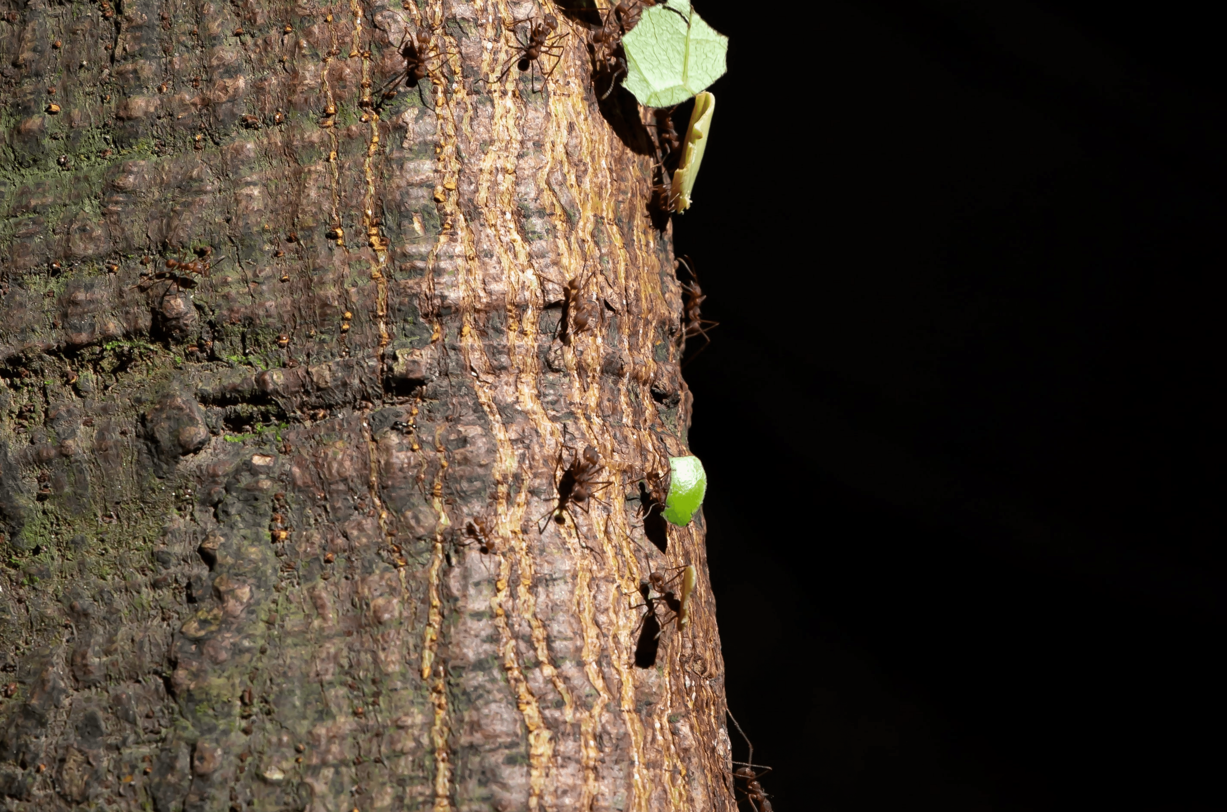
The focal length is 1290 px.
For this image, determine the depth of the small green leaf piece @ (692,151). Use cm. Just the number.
14.9
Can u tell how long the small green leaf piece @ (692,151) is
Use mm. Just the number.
14
